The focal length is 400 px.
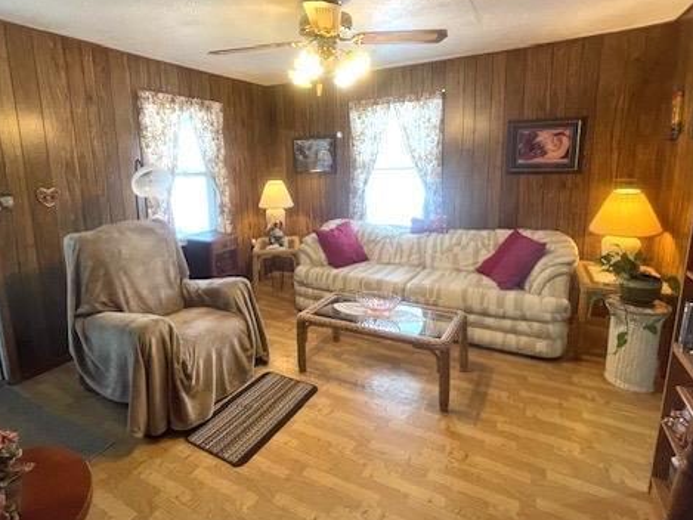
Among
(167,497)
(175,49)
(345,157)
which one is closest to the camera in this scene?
(167,497)

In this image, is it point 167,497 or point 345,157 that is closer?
point 167,497

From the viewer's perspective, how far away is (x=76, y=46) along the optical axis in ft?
8.51

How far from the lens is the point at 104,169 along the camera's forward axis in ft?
9.57

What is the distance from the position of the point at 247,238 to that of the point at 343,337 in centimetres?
187

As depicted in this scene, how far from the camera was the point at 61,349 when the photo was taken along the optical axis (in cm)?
282

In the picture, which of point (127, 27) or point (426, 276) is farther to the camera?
point (426, 276)

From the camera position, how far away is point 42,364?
270cm

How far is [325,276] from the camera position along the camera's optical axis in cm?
354

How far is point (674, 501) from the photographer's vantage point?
1.47 meters

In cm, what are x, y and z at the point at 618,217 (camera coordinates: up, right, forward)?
(29, 177, 274)

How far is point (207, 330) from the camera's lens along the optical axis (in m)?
2.36

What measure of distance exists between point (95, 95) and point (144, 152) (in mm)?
562

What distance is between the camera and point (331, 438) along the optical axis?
2.16 m

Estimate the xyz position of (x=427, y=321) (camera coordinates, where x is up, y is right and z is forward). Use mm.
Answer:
(-383, 513, 2672)

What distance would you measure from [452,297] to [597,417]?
43.0 inches

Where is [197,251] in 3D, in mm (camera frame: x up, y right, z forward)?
(85, -1364, 3512)

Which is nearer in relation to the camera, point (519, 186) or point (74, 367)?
point (74, 367)

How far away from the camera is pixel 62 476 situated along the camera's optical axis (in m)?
1.03

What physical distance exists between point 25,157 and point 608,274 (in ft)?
13.3

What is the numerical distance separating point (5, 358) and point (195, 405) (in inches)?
57.2

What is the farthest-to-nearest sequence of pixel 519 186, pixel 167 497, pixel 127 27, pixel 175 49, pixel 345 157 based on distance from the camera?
pixel 345 157, pixel 519 186, pixel 175 49, pixel 127 27, pixel 167 497

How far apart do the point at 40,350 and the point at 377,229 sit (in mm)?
2907
